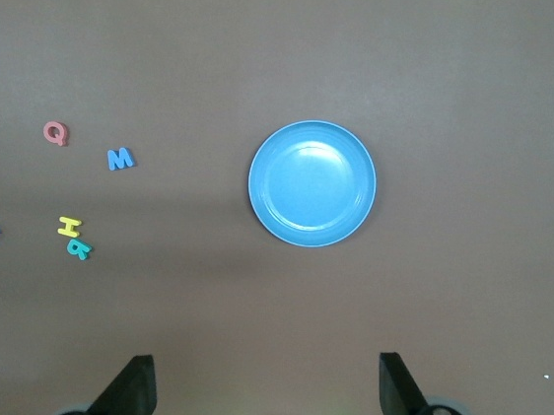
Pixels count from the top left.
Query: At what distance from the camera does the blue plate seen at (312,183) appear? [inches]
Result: 23.8 in or so.
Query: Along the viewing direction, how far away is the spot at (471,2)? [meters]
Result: Roughly 0.557 m from the viewpoint.
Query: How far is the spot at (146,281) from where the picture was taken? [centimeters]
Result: Looks like 64.9 cm.
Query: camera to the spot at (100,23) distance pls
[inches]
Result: The spot at (100,23) sits about 23.1 in away.
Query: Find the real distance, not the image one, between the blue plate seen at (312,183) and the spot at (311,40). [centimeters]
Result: About 21.5 cm.
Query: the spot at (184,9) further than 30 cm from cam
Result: Yes.
